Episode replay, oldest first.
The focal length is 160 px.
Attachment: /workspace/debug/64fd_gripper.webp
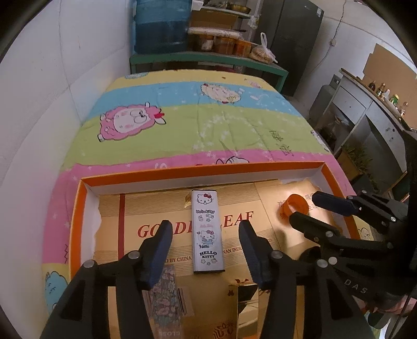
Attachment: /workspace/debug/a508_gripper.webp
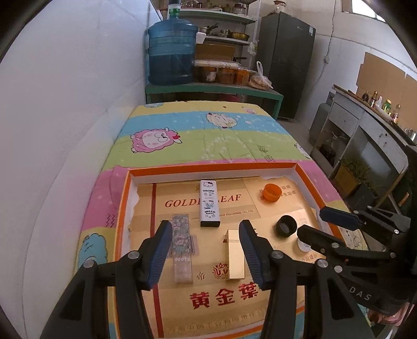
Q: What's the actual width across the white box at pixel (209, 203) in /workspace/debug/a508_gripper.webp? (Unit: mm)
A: 25
